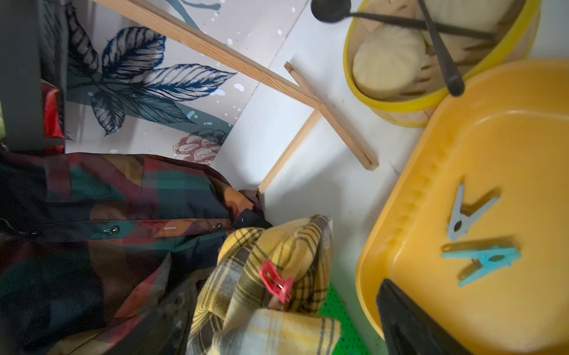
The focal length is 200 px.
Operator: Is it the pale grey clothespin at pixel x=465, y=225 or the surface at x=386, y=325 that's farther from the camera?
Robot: pale grey clothespin at pixel x=465, y=225
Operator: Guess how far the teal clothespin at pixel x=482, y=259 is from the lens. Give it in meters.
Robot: 0.184
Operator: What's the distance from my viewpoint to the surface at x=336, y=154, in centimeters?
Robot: 32.3
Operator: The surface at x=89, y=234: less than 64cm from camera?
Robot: yep
